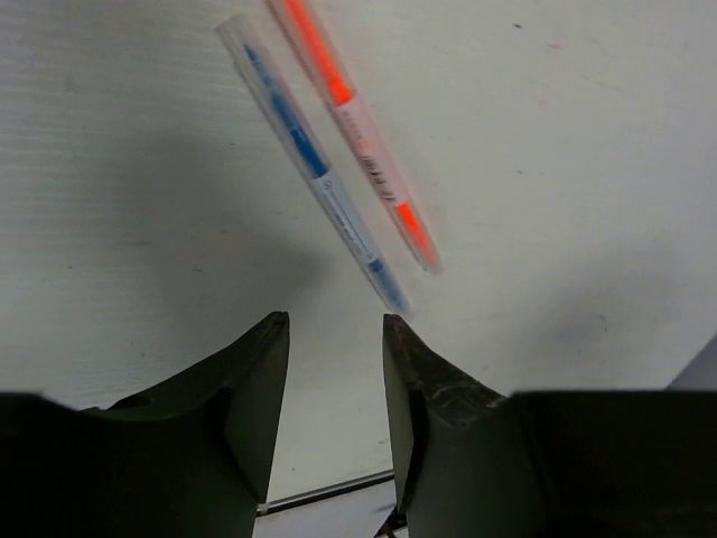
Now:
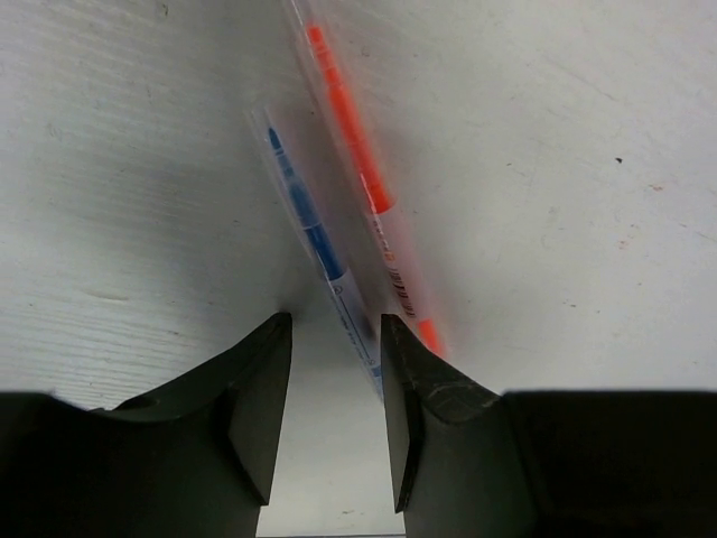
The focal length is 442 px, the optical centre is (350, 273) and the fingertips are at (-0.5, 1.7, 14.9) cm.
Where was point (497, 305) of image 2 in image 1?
[459, 184]
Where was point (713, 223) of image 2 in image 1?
[606, 71]
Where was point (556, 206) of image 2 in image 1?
[480, 78]
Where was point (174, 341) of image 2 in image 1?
[198, 280]
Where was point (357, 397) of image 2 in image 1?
[362, 310]
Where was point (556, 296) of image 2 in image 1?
[504, 165]
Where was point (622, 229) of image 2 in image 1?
[538, 89]
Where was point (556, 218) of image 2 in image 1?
[482, 88]
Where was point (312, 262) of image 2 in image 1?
[300, 164]
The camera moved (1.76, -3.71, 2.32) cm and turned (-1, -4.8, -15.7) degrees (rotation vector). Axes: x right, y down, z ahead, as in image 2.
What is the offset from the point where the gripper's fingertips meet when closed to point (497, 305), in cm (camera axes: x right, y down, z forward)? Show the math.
Same point in image 1: (459, 184)
Lens distortion: small
Corrected for the turn = (459, 184) rotated by (1, 4.8, 15.7) degrees = (521, 213)
Parallax in y = 213 - 305 = -92 px
Pixels from centre = 213 - 273 = -60 px
Depth = (focal length * move down - pixels from centre * move ahead) / parallax = (442 * (-3.71) - (-60) * 2.32) / (-92) = (-1639.82 - (-139.2)) / (-92) = -1500.62 / (-92) = 16.3 cm
Right of the camera = (x - centre x) * depth / focal length = (497 - 350) * 16.3 / 442 = 5.4 cm
Down from the camera = (y - centre y) * depth / focal length = (305 - 273) * 16.3 / 442 = 1.2 cm
Offset = (right, down, depth) - fingertips = (5.4, 1.2, 16.3) - (-0.5, 1.7, 14.9) = (5.9, -0.5, 1.4) cm
If I closed now, would that point be between the fingertips? no
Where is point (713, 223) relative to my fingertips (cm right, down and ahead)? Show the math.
Same point in image 1: (606, 71)
Lens distortion: small
Corrected for the turn = (606, 71) rotated by (1, 4.8, 15.7) degrees = (710, 137)
Parallax in y = 137 - 223 = -86 px
Pixels from centre = 137 - 273 = -136 px
Depth = (focal length * move down - pixels from centre * move ahead) / parallax = (442 * (-3.71) - (-136) * 2.32) / (-86) = (-1639.82 - (-315.52)) / (-86) = -1324.3 / (-86) = 15.4 cm
Right of the camera ~ 12.9 cm
Down from the camera ~ -1.8 cm
Offset = (right, down, depth) - fingertips = (12.9, -1.8, 15.4) - (-0.5, 1.7, 14.9) = (13.4, -3.5, 0.5) cm
If I closed now, would that point be between the fingertips? no
